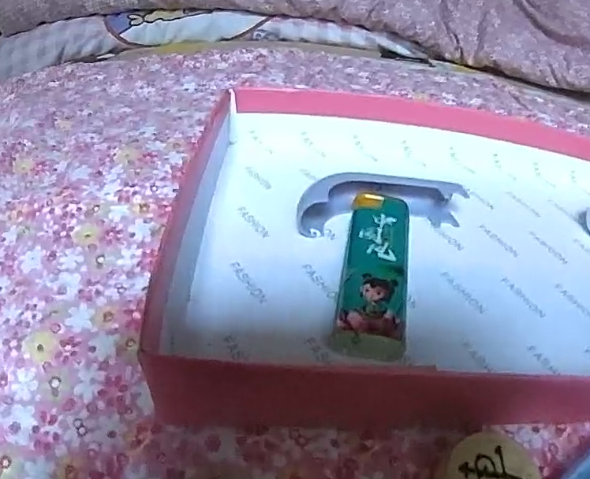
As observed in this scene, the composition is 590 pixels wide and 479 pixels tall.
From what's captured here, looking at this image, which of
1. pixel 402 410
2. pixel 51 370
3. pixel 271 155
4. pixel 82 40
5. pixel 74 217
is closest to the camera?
pixel 402 410

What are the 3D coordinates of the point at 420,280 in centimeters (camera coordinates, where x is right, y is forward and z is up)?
(4.8, 18.0, -1.5)

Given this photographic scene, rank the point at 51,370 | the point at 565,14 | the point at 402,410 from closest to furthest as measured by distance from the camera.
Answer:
the point at 402,410, the point at 51,370, the point at 565,14

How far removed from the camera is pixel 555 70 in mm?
632

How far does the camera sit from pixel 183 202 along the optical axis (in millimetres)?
170

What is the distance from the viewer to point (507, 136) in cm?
25.6

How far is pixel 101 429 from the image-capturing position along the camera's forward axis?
0.129 meters

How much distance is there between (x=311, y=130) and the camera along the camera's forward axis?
0.833 feet

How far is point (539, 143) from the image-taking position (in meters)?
0.256

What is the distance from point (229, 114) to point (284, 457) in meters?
0.176

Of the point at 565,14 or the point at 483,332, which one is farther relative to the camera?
the point at 565,14

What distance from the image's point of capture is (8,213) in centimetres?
21.5

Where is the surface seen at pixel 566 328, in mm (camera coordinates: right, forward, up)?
(106, 166, -31)

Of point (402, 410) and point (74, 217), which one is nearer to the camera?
point (402, 410)

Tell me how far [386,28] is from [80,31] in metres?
0.484

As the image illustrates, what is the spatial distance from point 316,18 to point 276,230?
620mm

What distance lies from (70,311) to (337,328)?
0.099m

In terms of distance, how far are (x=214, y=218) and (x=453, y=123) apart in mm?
140

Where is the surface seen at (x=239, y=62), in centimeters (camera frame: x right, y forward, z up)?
(-5.9, 46.5, 18.1)

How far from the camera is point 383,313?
5.97 inches

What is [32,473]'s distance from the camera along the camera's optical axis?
0.384ft

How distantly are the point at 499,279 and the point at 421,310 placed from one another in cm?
4.2

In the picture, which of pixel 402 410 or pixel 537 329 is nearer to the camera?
pixel 402 410
